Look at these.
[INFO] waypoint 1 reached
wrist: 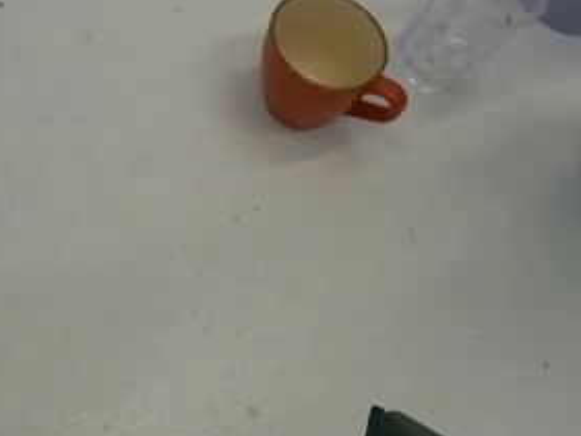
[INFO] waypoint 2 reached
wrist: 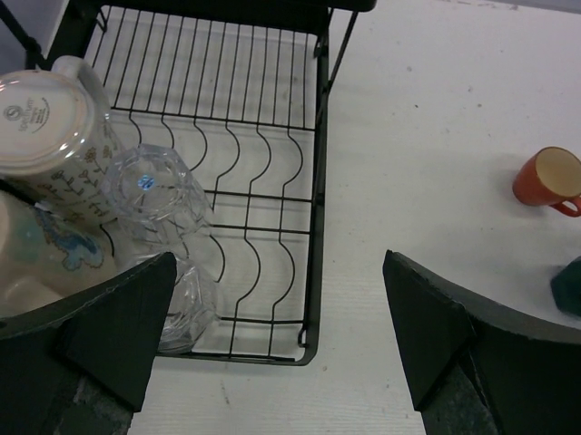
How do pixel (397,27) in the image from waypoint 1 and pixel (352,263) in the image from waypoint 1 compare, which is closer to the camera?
pixel (352,263) in the image from waypoint 1
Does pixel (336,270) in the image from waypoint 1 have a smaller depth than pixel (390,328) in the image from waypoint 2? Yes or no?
no
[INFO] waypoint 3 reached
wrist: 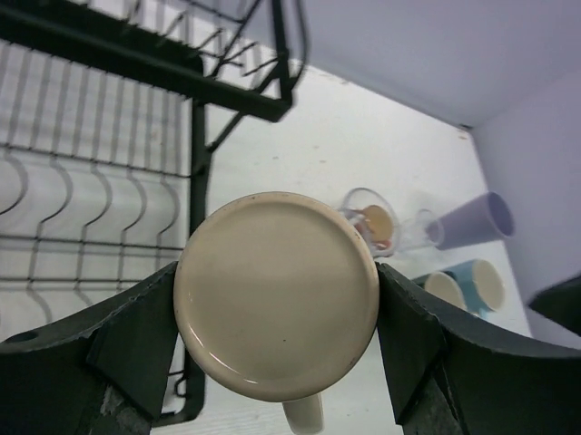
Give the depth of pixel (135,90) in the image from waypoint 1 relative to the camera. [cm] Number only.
44.6
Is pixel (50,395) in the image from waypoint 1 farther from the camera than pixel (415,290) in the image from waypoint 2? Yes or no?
yes
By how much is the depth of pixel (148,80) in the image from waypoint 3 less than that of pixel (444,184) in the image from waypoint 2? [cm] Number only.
21.8
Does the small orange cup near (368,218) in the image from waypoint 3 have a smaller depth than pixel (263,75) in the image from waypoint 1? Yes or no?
no
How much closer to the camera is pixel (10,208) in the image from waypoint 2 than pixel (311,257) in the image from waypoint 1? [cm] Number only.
23.4
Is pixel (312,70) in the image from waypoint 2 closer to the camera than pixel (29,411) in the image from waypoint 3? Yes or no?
no
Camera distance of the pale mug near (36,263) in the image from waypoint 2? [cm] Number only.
21.6
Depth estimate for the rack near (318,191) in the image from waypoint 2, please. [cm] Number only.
34.2
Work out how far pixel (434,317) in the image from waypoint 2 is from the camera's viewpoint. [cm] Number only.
10.2
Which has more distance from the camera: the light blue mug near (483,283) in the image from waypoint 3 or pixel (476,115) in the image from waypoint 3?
pixel (476,115) in the image from waypoint 3
